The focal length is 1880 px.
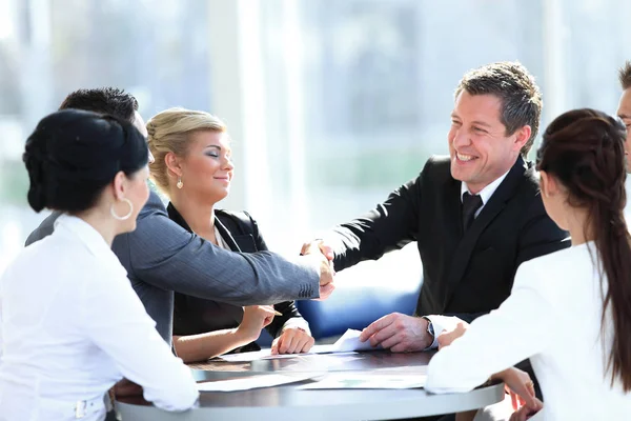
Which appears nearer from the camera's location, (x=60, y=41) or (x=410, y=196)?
(x=410, y=196)

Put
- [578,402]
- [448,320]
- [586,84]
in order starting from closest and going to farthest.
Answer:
[578,402] < [448,320] < [586,84]

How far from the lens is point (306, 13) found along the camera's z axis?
37.3 ft

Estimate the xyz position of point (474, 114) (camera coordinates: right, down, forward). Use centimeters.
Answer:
(52, -32, 620)

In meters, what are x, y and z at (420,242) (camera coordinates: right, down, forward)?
(0.37, 0.11, 6.62)

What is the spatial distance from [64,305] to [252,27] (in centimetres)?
728

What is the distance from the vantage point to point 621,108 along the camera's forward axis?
20.4 ft

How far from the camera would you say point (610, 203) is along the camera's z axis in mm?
3993

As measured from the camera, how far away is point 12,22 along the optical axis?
1254 cm

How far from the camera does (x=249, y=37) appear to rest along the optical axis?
11047mm

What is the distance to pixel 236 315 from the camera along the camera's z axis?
6126 millimetres

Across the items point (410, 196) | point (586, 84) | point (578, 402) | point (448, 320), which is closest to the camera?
point (578, 402)

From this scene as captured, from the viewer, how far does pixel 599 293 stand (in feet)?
12.8

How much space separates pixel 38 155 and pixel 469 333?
3.24ft

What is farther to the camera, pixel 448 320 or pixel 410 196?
pixel 410 196

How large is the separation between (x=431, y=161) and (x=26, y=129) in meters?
6.33

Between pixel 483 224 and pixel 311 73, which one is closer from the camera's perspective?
pixel 483 224

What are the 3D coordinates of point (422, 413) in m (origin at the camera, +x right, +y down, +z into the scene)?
(0.22, 0.42, 3.89)

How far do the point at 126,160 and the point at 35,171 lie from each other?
7.8 inches

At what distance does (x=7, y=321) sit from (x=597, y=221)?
1310 millimetres

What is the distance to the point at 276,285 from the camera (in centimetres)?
510

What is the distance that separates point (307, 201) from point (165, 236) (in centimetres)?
666

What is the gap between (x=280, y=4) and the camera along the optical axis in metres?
11.3
